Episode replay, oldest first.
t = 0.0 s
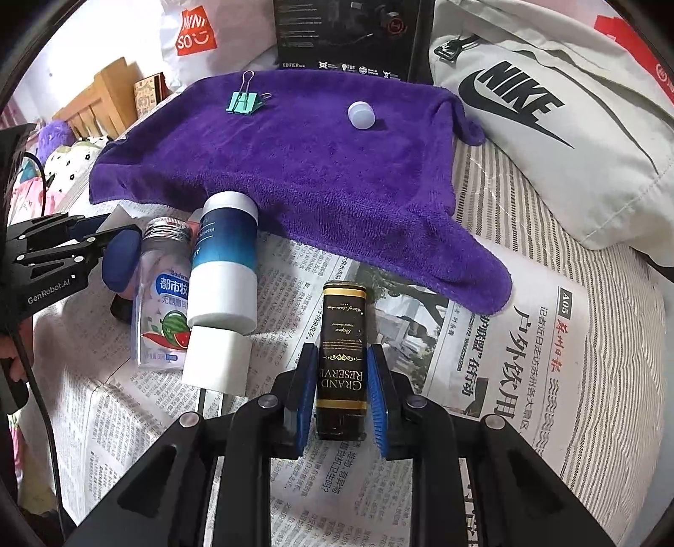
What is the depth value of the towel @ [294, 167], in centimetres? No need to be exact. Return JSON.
{"result_cm": 19}
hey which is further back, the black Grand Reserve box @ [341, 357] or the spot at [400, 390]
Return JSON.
{"result": "black Grand Reserve box @ [341, 357]"}
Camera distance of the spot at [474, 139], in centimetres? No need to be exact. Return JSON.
{"result_cm": 22}
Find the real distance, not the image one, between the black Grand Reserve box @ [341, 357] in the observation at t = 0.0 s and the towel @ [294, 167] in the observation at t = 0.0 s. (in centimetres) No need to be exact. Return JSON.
{"result_cm": 15}
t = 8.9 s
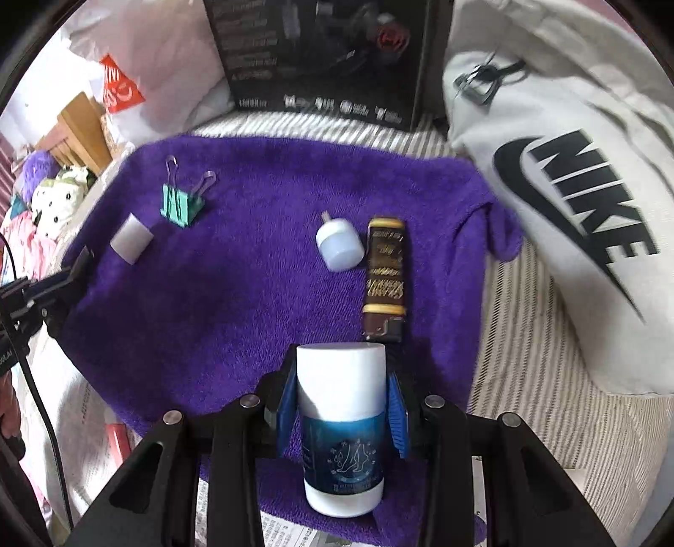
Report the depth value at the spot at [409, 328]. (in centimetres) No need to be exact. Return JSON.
{"result_cm": 14}
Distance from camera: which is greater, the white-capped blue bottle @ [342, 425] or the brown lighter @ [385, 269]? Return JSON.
{"result": "brown lighter"}
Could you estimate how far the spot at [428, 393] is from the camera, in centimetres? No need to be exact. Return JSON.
{"result_cm": 8}
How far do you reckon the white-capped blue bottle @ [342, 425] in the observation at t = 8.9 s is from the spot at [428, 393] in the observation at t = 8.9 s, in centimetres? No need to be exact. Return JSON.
{"result_cm": 3}
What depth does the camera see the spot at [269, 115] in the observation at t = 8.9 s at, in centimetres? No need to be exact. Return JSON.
{"result_cm": 25}
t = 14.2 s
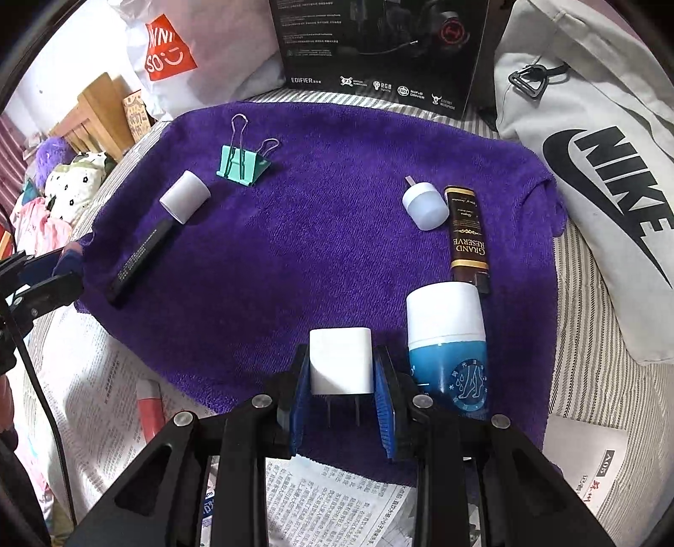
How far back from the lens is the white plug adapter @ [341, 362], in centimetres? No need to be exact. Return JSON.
{"result_cm": 10}
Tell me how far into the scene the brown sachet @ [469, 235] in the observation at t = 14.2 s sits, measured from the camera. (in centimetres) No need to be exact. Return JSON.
{"result_cm": 14}
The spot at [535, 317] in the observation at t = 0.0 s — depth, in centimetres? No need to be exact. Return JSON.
{"result_cm": 13}
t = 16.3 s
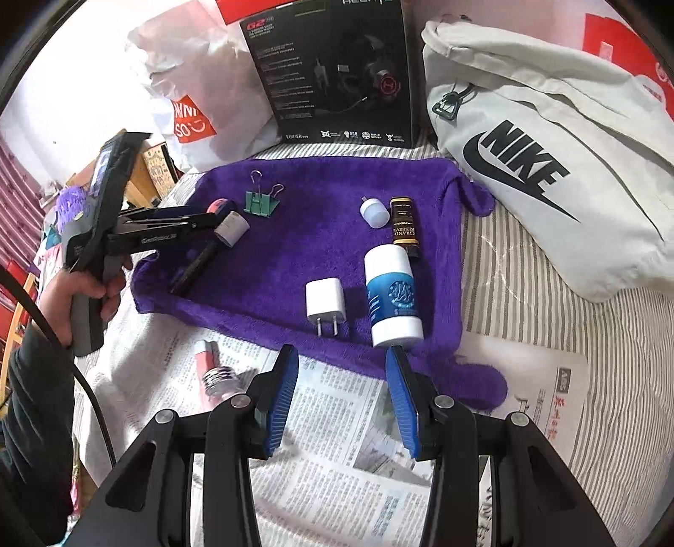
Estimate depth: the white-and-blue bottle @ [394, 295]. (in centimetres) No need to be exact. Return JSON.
{"result_cm": 17}
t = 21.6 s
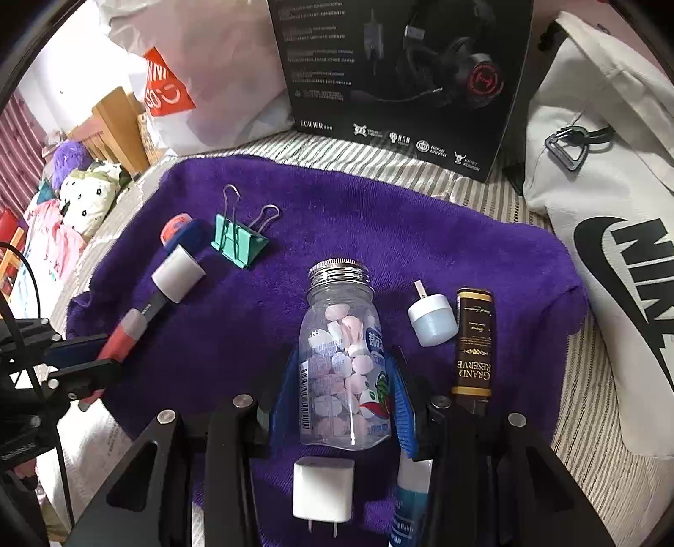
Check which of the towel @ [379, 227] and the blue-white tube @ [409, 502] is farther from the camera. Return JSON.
{"result": "towel"}
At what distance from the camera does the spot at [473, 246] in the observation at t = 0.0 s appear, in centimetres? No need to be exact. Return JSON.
{"result_cm": 11}
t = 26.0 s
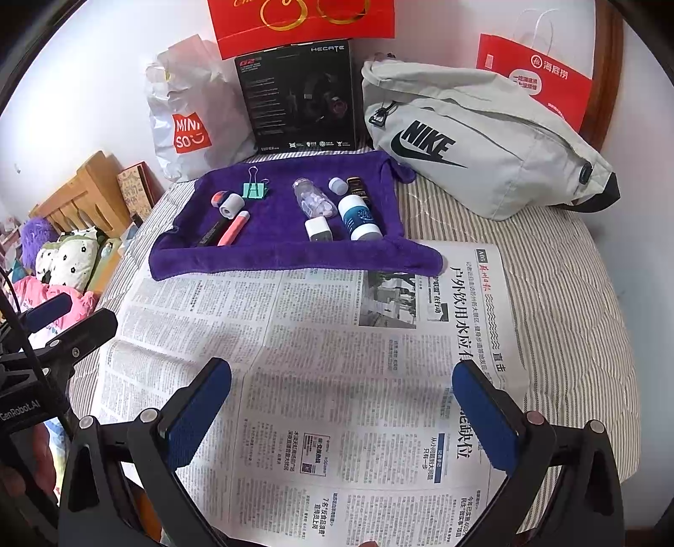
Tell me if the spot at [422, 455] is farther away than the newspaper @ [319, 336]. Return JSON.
{"result": false}
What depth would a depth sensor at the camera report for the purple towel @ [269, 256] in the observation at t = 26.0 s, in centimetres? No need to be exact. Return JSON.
{"result_cm": 30}
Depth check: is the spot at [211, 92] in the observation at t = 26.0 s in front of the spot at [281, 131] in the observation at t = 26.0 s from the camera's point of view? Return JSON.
{"result": true}
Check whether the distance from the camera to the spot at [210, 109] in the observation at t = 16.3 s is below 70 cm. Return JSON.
{"result": true}
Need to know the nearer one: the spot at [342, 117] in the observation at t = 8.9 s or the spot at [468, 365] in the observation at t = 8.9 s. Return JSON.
{"result": "spot at [468, 365] in the observation at t = 8.9 s"}
